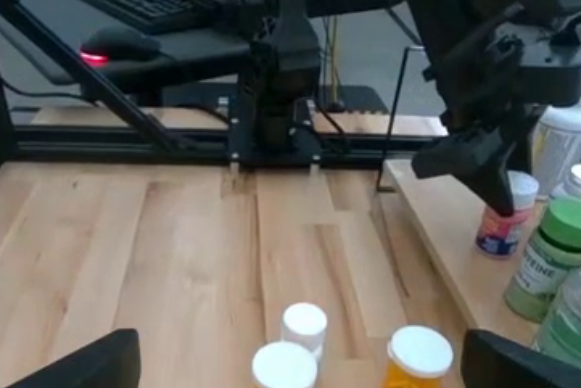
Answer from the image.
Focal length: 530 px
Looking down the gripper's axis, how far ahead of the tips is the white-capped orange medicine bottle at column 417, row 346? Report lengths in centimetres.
Roughly 24.3 cm.
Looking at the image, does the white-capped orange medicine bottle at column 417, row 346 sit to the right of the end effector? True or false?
true
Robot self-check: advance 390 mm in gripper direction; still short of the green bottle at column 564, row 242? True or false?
false
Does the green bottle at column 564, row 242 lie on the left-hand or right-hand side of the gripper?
My answer: right.
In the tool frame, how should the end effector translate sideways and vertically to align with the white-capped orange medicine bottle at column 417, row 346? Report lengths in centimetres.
It's 10.6 cm right and 14.0 cm down in the gripper's frame.
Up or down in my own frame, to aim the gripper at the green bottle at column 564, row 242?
For pointing at the green bottle at column 564, row 242, the required vertical shift in the gripper's frame is down.
